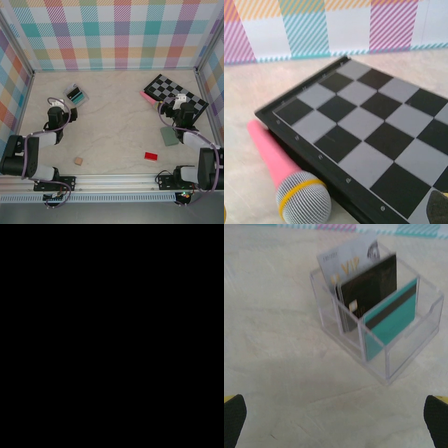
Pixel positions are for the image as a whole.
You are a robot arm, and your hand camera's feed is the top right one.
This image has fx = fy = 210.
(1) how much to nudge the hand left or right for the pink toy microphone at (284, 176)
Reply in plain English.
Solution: About 42 mm left, I think.
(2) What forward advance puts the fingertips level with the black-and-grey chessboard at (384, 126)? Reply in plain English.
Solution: 147 mm more.
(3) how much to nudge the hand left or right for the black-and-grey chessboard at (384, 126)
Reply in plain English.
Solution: About 68 mm right, I think.
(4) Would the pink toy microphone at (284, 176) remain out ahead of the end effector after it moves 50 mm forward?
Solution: yes
